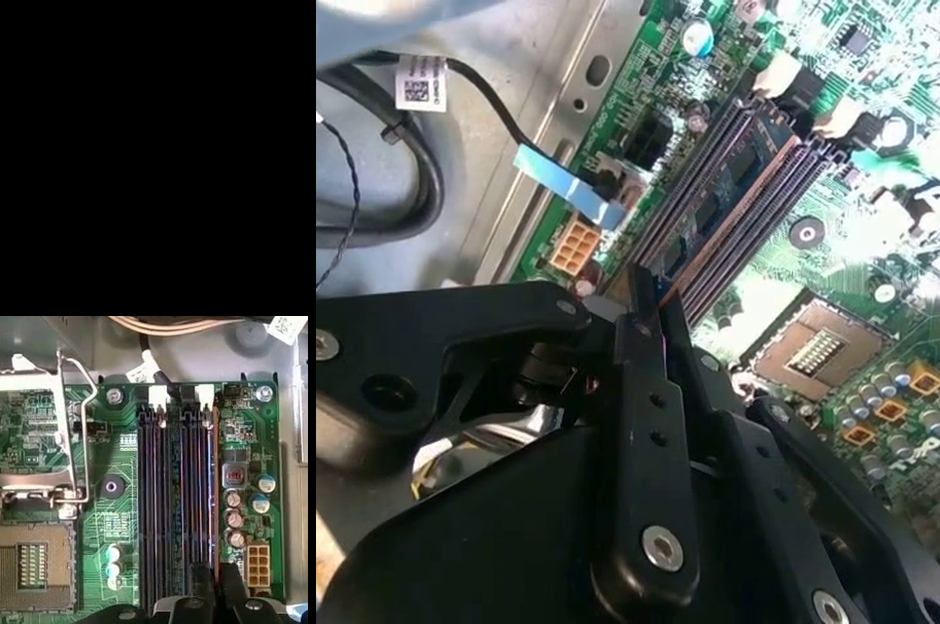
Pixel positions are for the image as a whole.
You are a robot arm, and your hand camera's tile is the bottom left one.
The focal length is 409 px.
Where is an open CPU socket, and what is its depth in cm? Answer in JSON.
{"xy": [32, 563], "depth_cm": 19.1}
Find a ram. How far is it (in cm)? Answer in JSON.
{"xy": [214, 496], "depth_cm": 18.3}
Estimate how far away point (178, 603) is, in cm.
11.9
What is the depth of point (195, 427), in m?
0.188
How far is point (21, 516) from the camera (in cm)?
19.1
